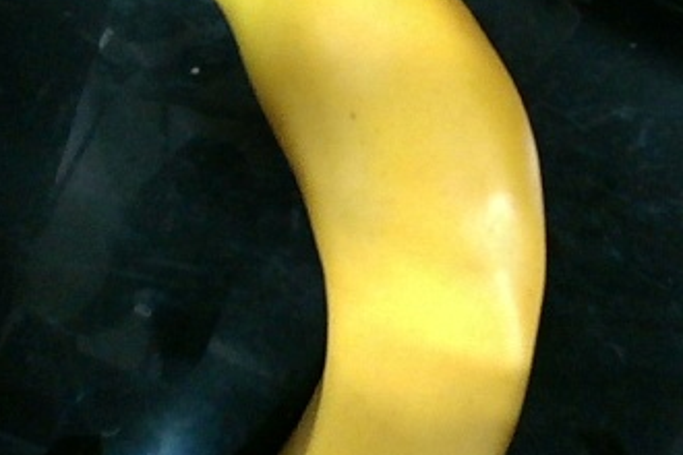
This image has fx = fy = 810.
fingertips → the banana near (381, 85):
87 mm
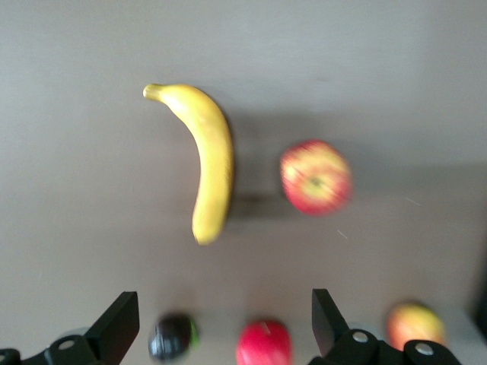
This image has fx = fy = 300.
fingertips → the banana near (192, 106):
204 mm
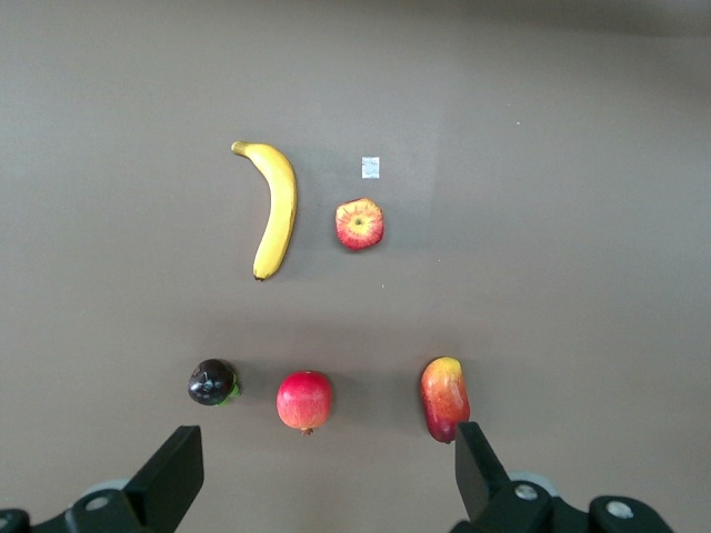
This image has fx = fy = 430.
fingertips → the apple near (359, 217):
413 mm
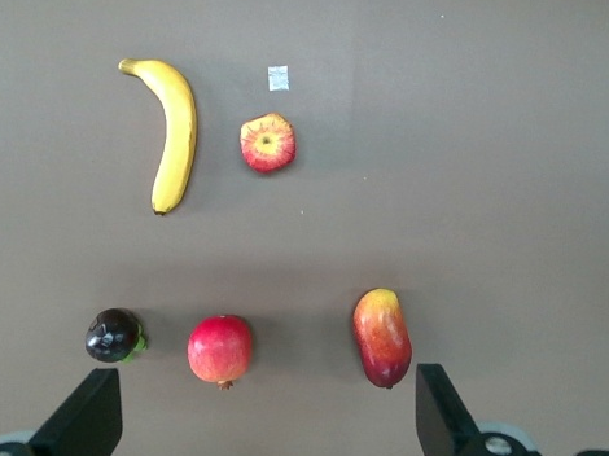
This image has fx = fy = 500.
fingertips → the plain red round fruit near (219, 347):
441 mm
